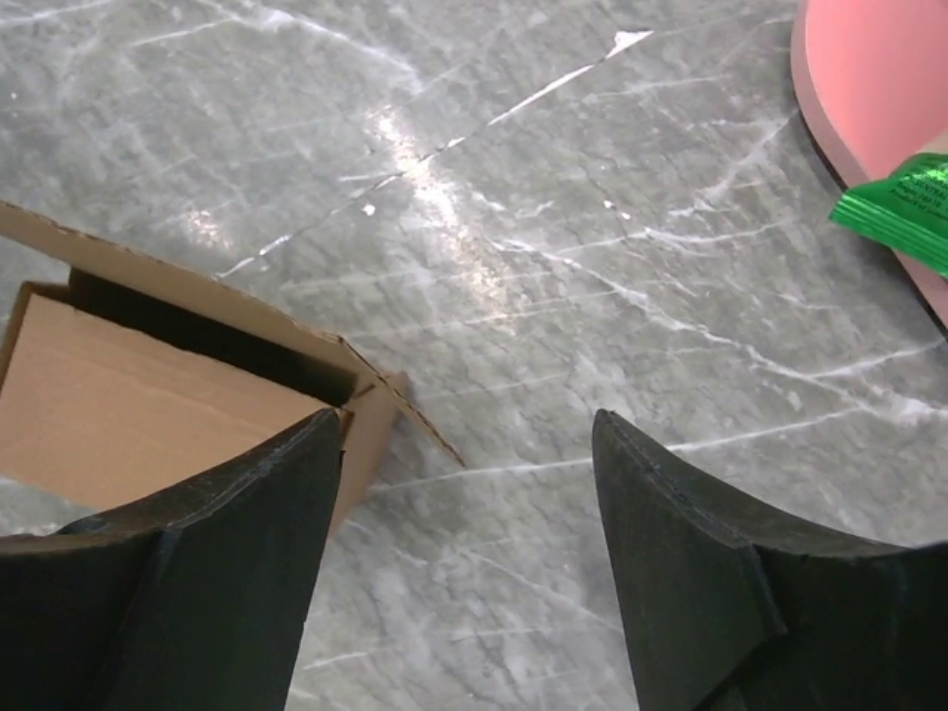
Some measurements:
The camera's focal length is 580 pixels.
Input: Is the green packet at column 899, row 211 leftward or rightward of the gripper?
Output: right
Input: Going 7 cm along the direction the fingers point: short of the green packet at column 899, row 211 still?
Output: yes
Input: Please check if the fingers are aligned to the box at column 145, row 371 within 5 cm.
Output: no
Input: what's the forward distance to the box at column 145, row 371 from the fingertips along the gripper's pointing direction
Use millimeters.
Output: about 29 mm
